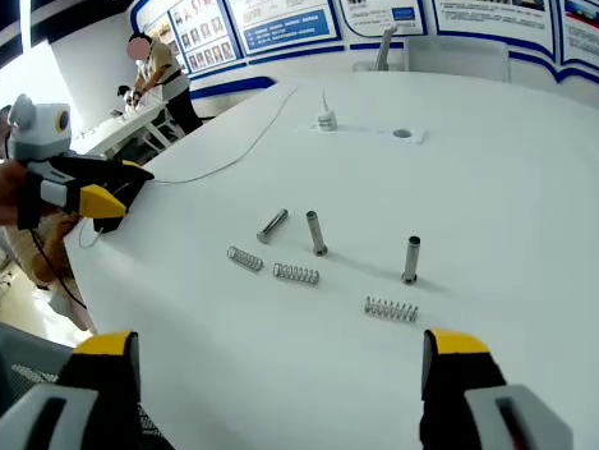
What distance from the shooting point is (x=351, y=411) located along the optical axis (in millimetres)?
177

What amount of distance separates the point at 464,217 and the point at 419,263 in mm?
97

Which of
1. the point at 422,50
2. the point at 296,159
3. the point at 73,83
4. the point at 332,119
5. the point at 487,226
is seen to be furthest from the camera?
the point at 73,83

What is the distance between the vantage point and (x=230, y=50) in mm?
2566

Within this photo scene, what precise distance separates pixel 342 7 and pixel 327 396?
2418 millimetres

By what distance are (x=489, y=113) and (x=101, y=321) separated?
2.868 feet

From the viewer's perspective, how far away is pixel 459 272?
9.65 inches

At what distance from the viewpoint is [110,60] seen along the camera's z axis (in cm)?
311.3

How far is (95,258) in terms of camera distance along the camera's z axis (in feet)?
1.353

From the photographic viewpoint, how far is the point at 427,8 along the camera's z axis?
1.307m

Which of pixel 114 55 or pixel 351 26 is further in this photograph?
pixel 114 55

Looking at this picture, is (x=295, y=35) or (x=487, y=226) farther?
(x=295, y=35)

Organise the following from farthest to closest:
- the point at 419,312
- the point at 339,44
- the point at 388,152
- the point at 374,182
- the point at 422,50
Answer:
the point at 339,44 > the point at 422,50 > the point at 388,152 > the point at 374,182 > the point at 419,312

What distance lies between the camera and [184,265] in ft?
1.149

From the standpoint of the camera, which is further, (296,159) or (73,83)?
(73,83)

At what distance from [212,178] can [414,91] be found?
0.617m

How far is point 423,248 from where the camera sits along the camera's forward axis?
11.08 inches

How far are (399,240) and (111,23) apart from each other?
5.527m

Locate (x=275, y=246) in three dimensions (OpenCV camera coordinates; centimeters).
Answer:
(-3.1, 2.7, 34.0)

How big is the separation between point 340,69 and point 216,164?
2.068m

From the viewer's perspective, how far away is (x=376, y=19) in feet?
5.234

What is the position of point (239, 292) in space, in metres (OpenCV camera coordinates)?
(-0.068, 0.077, 0.296)

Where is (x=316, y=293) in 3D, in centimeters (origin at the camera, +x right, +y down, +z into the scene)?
(1.8, 7.1, 27.4)
